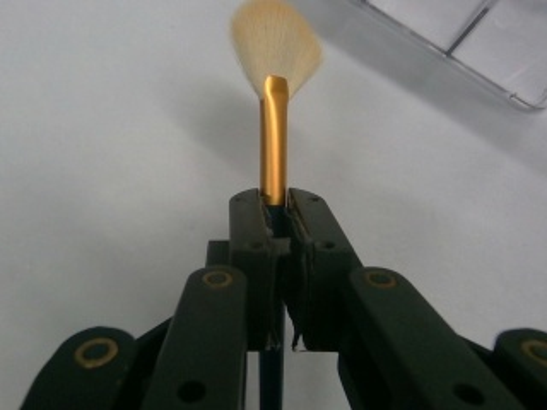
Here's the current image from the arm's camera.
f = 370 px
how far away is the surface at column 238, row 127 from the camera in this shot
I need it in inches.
5.9 in.

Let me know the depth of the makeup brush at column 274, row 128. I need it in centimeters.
9.8 cm.

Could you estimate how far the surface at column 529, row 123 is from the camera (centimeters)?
15.5 cm.

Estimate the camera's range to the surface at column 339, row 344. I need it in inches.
3.1 in.

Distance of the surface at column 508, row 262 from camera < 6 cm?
No.

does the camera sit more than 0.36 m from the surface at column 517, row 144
No.

